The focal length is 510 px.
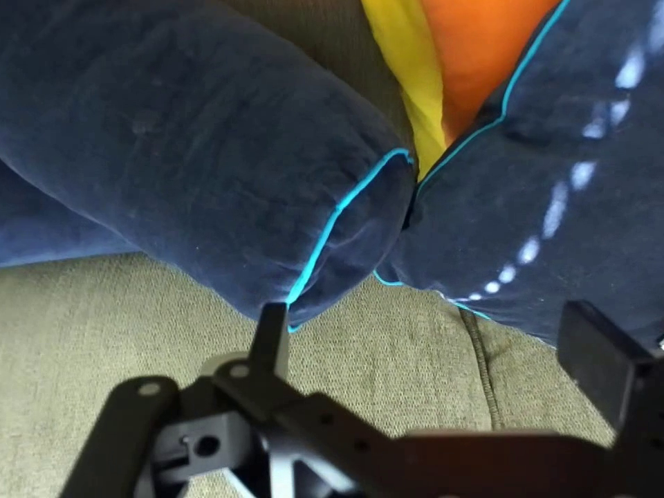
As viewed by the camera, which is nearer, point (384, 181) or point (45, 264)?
point (384, 181)

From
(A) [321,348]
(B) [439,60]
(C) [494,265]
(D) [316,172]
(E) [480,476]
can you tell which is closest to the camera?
(E) [480,476]

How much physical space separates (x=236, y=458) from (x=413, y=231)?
0.26 meters

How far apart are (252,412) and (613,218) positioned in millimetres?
266

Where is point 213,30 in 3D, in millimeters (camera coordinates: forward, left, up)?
(320, 75, 137)

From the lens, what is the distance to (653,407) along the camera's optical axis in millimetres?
95

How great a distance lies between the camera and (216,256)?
11.71 inches

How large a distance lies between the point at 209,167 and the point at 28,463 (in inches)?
14.02

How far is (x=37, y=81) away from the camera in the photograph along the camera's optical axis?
1.055 feet

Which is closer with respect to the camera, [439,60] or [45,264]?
[439,60]

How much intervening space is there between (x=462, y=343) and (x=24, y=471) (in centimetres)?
43.2

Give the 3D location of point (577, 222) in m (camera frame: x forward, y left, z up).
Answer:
(0.300, -0.145, 0.016)

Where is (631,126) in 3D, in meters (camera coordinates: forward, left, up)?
(0.272, -0.159, 0.065)

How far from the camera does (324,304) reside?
1.083ft

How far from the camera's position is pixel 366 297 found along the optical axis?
1.696 ft

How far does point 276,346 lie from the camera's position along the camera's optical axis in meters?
0.13

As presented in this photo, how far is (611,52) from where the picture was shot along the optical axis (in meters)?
0.27

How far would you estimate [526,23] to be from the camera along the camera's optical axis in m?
0.34

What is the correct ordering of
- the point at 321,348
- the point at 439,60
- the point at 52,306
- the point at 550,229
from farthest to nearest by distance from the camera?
the point at 52,306, the point at 321,348, the point at 439,60, the point at 550,229

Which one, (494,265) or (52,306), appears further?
(52,306)

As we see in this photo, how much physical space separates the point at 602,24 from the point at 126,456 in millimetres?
300

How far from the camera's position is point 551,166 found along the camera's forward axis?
0.30 metres

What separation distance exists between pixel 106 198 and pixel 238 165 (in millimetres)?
100
